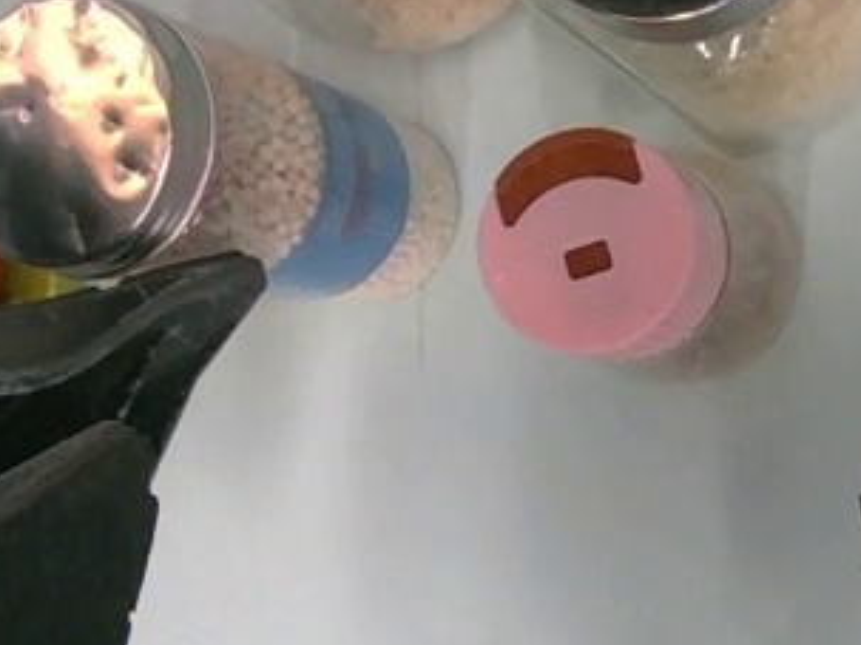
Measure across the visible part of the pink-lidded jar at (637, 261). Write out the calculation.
Real size: about 4.4 cm
Edges: (613, 362), (664, 149)
Size in pixels = sqrt((664 - 613)^2 + (362 - 149)^2) = 219 px
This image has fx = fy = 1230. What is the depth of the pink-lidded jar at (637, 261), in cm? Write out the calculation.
Distance = focal length * real size / size in pixels = 1230 * 4.4 / 219 = 24.7 cm
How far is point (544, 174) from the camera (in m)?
0.25
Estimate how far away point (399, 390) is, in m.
0.38
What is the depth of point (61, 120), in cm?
24.2
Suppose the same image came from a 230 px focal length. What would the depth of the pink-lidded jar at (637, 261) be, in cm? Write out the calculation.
Distance = focal length * real size / size in pixels = 230 * 4.4 / 219 = 4.6 cm
